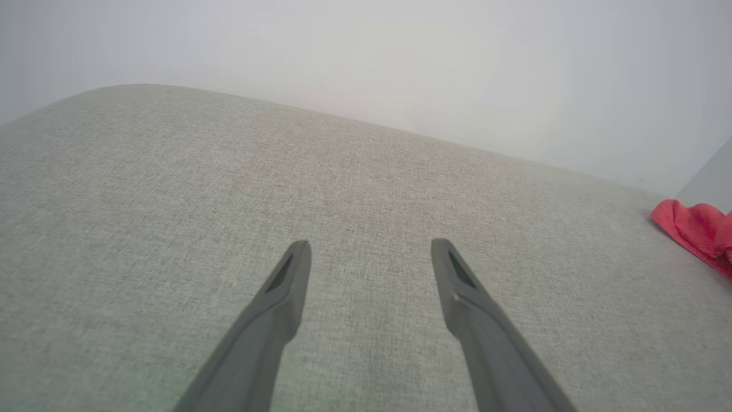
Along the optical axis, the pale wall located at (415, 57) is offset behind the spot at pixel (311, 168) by 9 in.
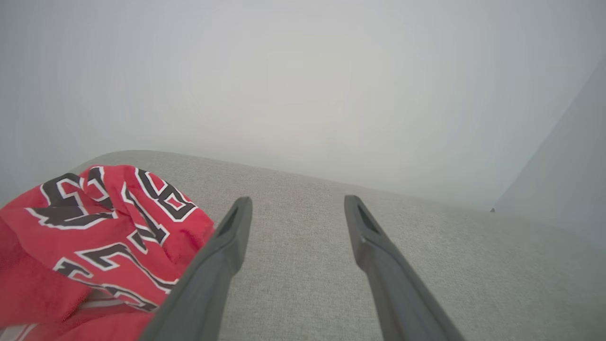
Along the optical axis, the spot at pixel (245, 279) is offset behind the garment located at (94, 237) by 4 in.
